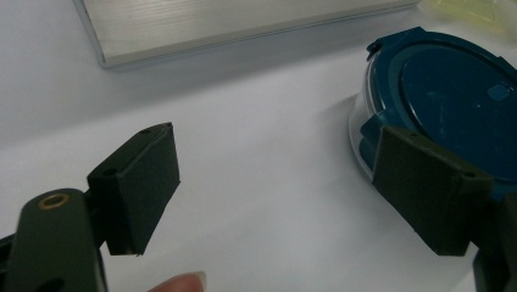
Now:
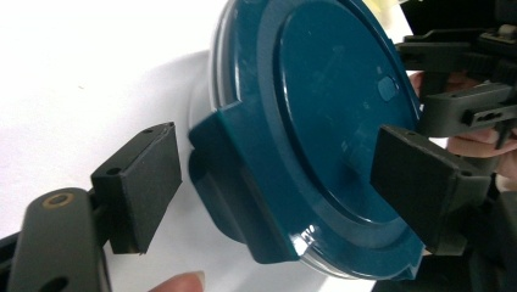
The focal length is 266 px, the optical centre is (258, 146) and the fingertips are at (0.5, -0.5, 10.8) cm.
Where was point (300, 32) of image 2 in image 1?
[414, 71]
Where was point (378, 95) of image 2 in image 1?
[489, 98]
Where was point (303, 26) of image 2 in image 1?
[415, 67]
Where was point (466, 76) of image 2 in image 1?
out of view
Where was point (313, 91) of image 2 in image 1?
[431, 101]
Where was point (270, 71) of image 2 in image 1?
[398, 94]
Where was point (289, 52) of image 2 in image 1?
[409, 83]
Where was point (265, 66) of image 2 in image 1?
[395, 93]
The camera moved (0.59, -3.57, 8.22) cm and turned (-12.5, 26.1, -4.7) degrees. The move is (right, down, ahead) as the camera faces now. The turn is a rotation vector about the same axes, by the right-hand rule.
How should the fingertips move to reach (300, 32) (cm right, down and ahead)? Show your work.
In image 1: (414, 71)
Lens distortion: small, but the shift is too small to rely on once the turn is undone
Depth by eye: about 9.7 cm
Right of the camera = (x - centre x) * depth / focal length = (300 - 258) * 9.7 / 266 = 1.5 cm
Down from the camera = (y - centre y) * depth / focal length = (32 - 146) * 9.7 / 266 = -4.2 cm
From the fingertips = (right, down, depth) - fingertips = (1.5, -4.2, 9.7) - (0.5, -0.5, 10.8) = (1.0, -3.7, -1.1) cm
Would closing now pinch that exact spot? no
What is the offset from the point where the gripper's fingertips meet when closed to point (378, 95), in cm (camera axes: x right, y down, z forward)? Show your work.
In image 1: (489, 98)
Lens distortion: small
Corrected for the turn = (489, 98) rotated by (12.5, -26.1, 4.7) degrees = (339, 64)
Shift in x = 339 - 378 = -39 px
Pixels from centre = 339 - 258 = 81 px
Depth = (focal length * move right - pixels from centre * move ahead) / shift = (266 * 0.59 - 81 * 8.22) / (-39) = (156.94 - 665.82) / (-39) = -508.88 / (-39) = 13.0 cm
Right of the camera = (x - centre x) * depth / focal length = (378 - 258) * 13.0 / 266 = 5.9 cm
Down from the camera = (y - centre y) * depth / focal length = (95 - 146) * 13.0 / 266 = -2.5 cm
From the fingertips = (right, down, depth) - fingertips = (5.9, -2.5, 13.0) - (0.5, -0.5, 10.8) = (5.4, -2.0, 2.2) cm
Would closing now pinch that exact spot? no
